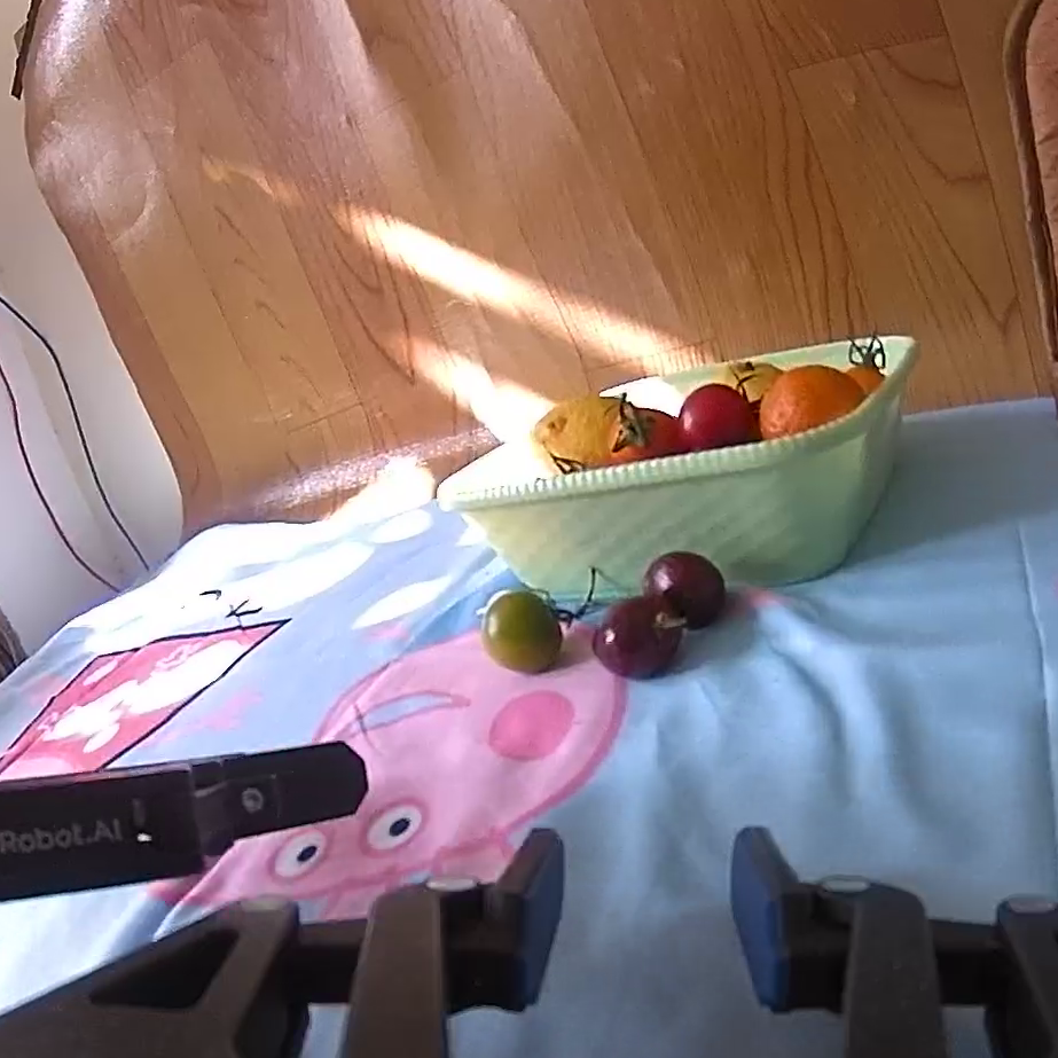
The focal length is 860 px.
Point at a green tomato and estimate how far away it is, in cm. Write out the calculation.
Position in the image: (520, 628)
Edges: (522, 589), (522, 673)
Size in pixels = 673 − 589 = 84 px
Physical size ≈ 2.8 cm
Depth = focal length × physical size ÷ size in pixels = 860 × 2.8 ÷ 84 = 28.7 cm
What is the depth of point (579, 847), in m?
0.202
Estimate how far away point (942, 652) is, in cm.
22.1
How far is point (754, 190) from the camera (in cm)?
42.7
